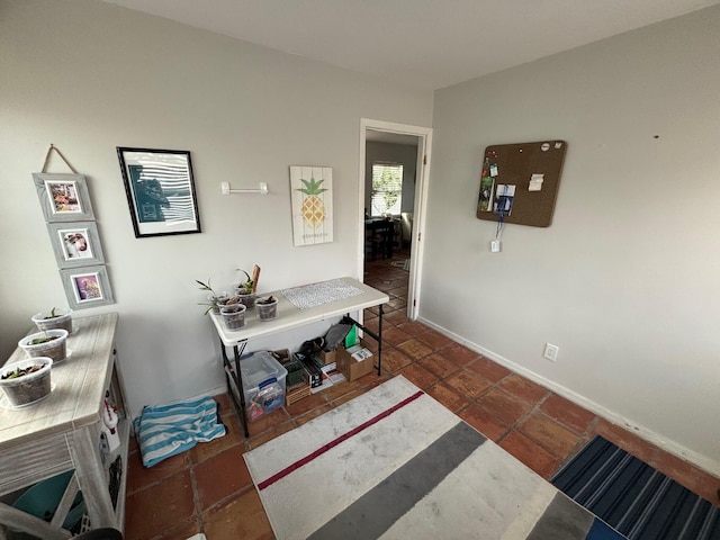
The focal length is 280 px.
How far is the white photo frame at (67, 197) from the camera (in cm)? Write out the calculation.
Edges: (32, 174), (94, 219)
Actual span ≈ 39.7 cm
Apparent span = sqrt((94 - 32)^2 + (219 - 174)^2) = 77 px
Distance = focal length * actual span / apparent span = 280 * 39.7 / 77 = 144.4 cm
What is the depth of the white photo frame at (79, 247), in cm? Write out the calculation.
Edges: (51, 245), (102, 245)
Actual span ≈ 27.0 cm
Apparent span = 102 - 51 = 51 px
Distance = focal length * actual span / apparent span = 280 * 27.0 / 51 = 148.2 cm
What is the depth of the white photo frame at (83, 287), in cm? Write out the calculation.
Edges: (64, 290), (110, 282)
Actual span ≈ 26.4 cm
Apparent span = sqrt((110 - 64)^2 + (290 - 282)^2) = 47 px
Distance = focal length * actual span / apparent span = 280 * 26.4 / 47 = 157.3 cm
